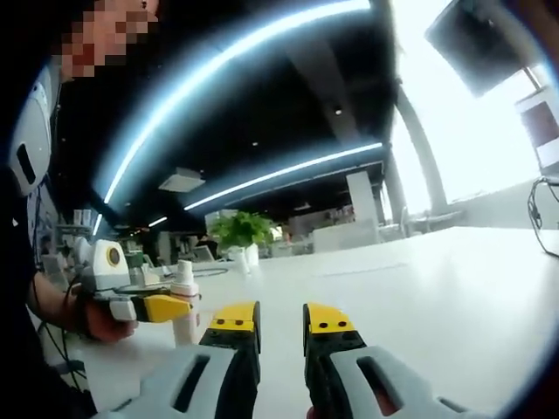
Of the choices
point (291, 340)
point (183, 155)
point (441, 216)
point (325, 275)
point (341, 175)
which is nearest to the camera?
point (291, 340)

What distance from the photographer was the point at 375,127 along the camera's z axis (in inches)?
123.33

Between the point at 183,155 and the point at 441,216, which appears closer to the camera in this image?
the point at 441,216

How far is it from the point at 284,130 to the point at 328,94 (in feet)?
3.43

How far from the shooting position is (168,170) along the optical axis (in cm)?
327.3

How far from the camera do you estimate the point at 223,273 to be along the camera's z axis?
34.33 inches

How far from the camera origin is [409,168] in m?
2.80

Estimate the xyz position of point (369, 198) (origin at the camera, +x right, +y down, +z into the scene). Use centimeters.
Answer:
(245.2, -50.6, 517.7)

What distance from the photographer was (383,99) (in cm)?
236.0

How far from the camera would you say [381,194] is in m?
5.39

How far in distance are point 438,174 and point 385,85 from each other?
165.3 cm

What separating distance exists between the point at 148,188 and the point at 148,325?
4732 mm

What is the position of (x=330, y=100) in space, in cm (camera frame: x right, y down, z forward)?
(64.2, -173.6, 236.7)

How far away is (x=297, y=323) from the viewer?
0.776ft

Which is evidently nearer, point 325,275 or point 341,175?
point 325,275

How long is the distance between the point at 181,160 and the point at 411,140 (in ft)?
13.35

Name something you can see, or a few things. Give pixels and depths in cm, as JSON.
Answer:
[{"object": "potted plant", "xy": [240, 231], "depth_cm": 93.4}, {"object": "bottle", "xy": [184, 325], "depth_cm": 14.4}]

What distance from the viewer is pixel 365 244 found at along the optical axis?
1100mm
